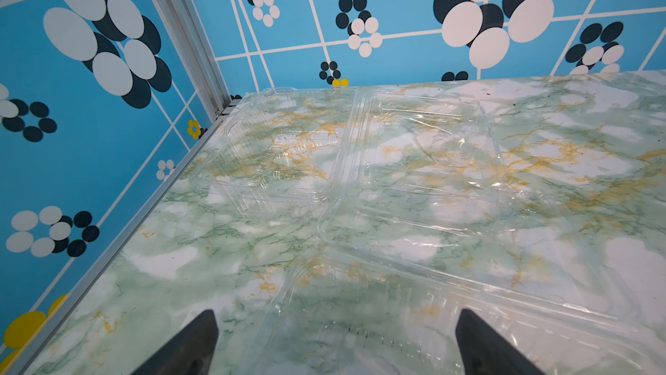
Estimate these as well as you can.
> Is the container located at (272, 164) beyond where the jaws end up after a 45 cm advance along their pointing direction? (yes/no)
no
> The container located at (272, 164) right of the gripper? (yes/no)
no
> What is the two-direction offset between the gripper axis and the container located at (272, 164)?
7.3 cm left / 3.0 cm down
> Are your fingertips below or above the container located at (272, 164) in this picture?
below
